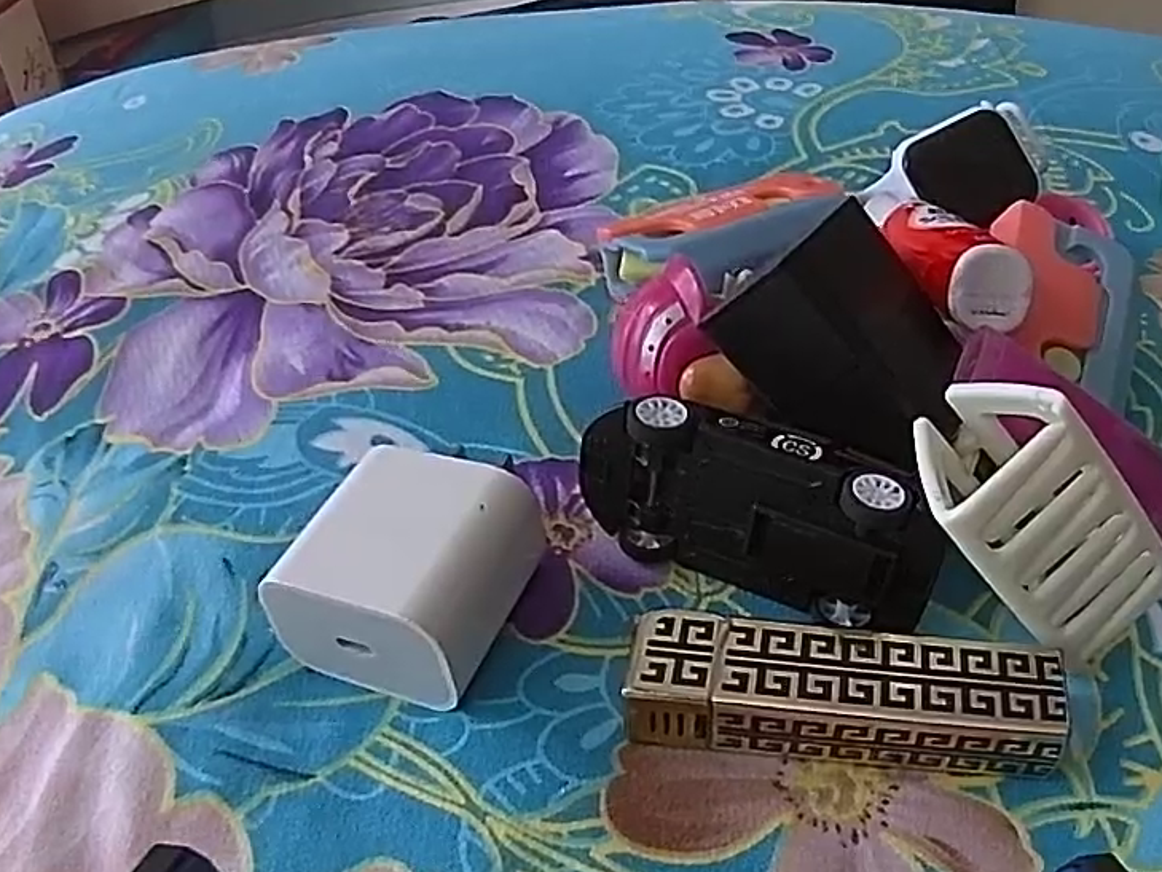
Input: Set the gripper width for the white charger block at (408,569): how wide is it?
A. 0.019 meters
B. 0.009 meters
C. 0.042 meters
Output: C
Input: Width of the glossy black toy car please.
A. 0.018 meters
B. 0.010 meters
C. 0.033 meters
Output: C
Input: What's the biggest dimension of the glossy black toy car?
A. 0.151 meters
B. 0.308 meters
C. 0.074 meters
Output: C
Input: I'd like the distance from the camera to the glossy black toy car.
A. 0.177 meters
B. 0.028 meters
C. 0.052 meters
D. 0.096 meters
Output: A
